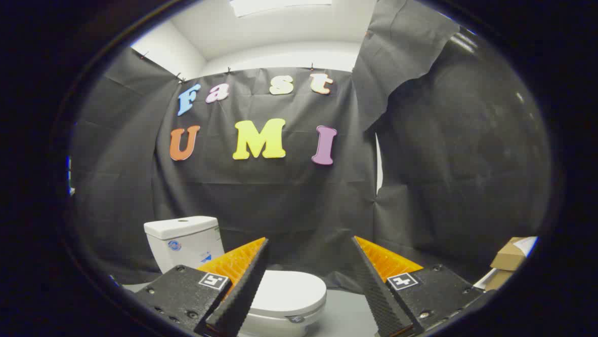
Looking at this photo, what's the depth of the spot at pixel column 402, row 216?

approximately 66.9 centimetres

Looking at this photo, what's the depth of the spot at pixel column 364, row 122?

approximately 106.9 centimetres

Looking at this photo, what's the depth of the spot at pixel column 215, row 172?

approximately 115.3 centimetres

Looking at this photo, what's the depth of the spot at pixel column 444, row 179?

approximately 40.8 centimetres

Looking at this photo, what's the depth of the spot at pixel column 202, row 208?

approximately 111.8 centimetres

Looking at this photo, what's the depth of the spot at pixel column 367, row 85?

approximately 97.0 centimetres

